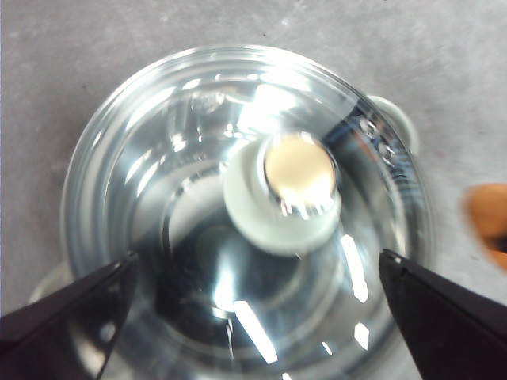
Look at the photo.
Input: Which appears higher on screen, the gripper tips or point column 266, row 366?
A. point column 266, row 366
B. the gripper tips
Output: B. the gripper tips
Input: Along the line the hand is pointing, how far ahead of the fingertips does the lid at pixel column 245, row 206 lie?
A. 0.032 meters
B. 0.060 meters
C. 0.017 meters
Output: B. 0.060 meters
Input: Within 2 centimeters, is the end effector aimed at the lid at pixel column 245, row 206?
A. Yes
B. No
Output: A. Yes
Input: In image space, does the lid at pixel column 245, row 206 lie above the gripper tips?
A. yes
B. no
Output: A. yes
